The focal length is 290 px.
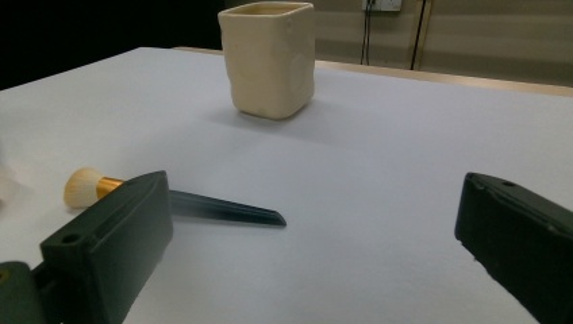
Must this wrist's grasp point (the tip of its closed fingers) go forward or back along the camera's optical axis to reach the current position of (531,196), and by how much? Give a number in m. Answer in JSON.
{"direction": "back", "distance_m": 0.045}

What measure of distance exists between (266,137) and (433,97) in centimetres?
21.0

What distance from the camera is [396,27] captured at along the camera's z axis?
1359mm

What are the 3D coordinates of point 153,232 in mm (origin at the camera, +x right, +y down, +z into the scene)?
(-36, 19, 79)

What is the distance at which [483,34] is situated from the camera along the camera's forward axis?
1.218 m

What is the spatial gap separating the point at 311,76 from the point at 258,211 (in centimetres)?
19.0

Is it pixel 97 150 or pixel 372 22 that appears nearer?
pixel 97 150

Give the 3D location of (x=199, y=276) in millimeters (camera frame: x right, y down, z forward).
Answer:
(-51, 68, 174)

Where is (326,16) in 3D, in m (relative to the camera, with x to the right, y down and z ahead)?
(0.202, -0.724, 1.465)

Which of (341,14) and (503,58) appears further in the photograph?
(341,14)

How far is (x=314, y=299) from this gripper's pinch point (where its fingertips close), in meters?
0.082

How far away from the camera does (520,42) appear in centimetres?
116.3

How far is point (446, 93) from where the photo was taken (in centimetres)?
36.2

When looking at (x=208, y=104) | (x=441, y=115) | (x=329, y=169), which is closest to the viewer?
(x=329, y=169)

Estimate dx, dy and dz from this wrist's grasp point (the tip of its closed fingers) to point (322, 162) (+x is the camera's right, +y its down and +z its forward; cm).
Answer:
(2.3, -0.5, 14.6)

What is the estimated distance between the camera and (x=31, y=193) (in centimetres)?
24.8

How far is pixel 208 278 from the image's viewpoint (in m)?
0.172

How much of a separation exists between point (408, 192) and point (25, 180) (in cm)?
33.2

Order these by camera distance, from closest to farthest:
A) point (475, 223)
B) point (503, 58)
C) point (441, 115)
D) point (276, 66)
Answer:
1. point (475, 223)
2. point (276, 66)
3. point (441, 115)
4. point (503, 58)

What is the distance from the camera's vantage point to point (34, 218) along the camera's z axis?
223 millimetres

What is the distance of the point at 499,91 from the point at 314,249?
330 mm

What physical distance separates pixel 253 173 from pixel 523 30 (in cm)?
140.8

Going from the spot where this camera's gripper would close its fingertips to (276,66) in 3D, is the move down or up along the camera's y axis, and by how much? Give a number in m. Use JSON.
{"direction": "up", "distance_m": 0.099}

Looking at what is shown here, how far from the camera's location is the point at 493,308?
0.148 m

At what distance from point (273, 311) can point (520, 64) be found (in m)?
1.502

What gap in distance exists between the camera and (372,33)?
4.631 ft

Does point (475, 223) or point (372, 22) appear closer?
point (475, 223)
